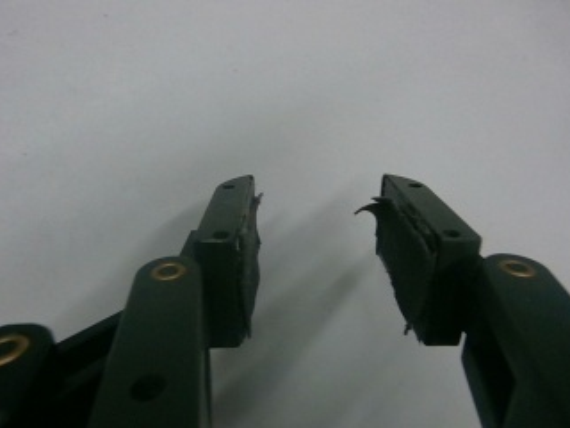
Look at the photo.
> What's the distance from my viewpoint to the spot at [97, 348] (cm)?
approximately 6.5 centimetres
> How far off is the spot at [228, 395] from whoever took this picture (cm)?
approximately 9.5 centimetres
> Distance of the spot at [350, 49] from camera < 30 centimetres?
yes
> Check whether the distance from the camera to the spot at [166, 229] exceeds 5 centimetres.
yes
> Determine whether the spot at [298, 65] is positioned at a distance of less than 9.4 centimetres from the camera.
no
> How long would a straight line from the spot at [166, 229] to the spot at [97, 348] be (cm)?
approximately 4.7 centimetres
> In this picture, how far from the camera is the spot at [407, 195] (cm)?
approximately 8.9 centimetres
> What's the camera's distance to the spot at [469, 104] (cm)?
approximately 15.0 centimetres
